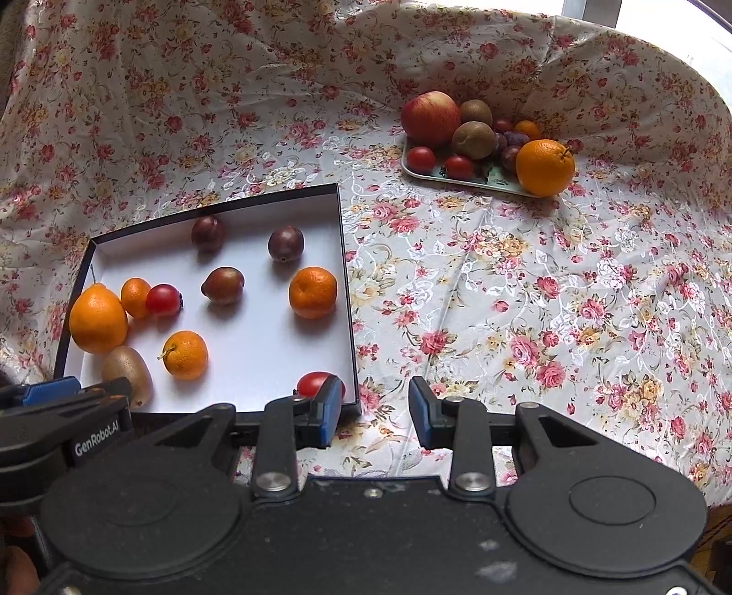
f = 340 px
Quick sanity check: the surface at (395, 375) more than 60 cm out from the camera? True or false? False
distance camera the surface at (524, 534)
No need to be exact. Approximately 4 cm
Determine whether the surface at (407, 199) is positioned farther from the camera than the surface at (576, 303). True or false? True
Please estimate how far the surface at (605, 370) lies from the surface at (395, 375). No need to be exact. Approximately 19 cm
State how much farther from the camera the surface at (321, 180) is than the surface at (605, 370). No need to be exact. Approximately 13 cm
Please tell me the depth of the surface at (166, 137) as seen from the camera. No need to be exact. Approximately 38 cm
